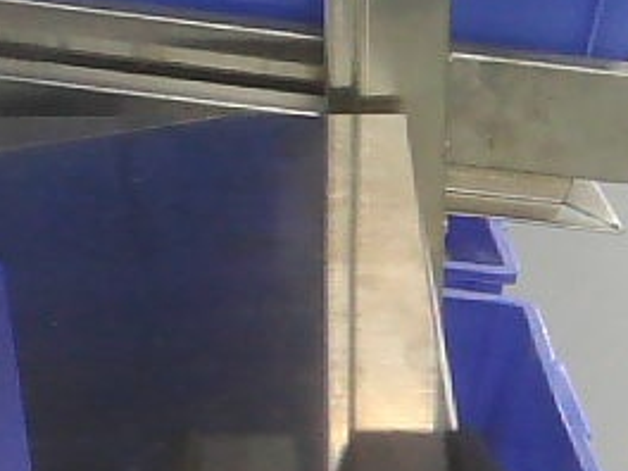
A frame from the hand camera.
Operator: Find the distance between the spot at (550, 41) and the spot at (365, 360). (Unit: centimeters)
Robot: 33 centimeters
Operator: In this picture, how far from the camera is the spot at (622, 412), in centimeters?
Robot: 161 centimeters
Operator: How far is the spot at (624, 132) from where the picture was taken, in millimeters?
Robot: 653 millimeters
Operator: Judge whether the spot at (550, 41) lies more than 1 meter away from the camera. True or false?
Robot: false
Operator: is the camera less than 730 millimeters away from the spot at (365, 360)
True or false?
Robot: true
